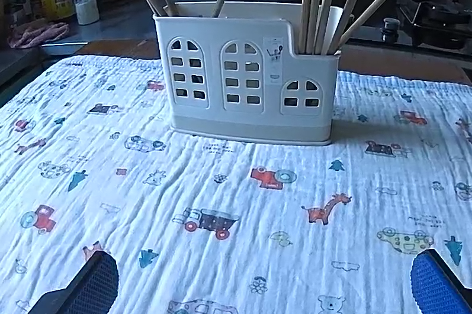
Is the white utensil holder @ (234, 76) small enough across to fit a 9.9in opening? Yep.
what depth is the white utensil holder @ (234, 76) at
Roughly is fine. 15in.
